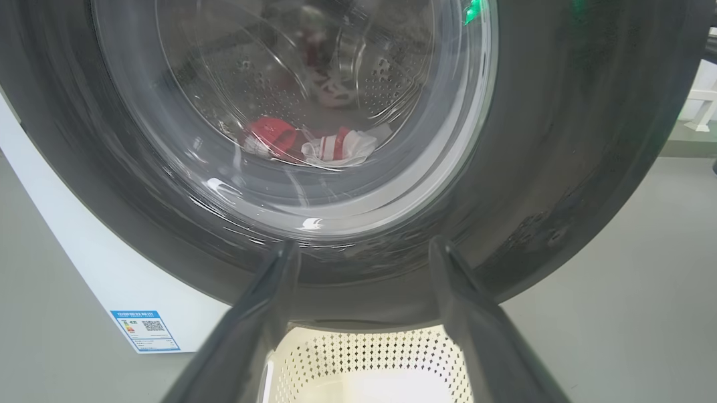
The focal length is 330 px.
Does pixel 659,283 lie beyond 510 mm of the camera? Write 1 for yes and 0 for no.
1
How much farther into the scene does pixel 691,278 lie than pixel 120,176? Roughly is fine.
About 413 mm
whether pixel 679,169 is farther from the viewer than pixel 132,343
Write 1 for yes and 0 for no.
1
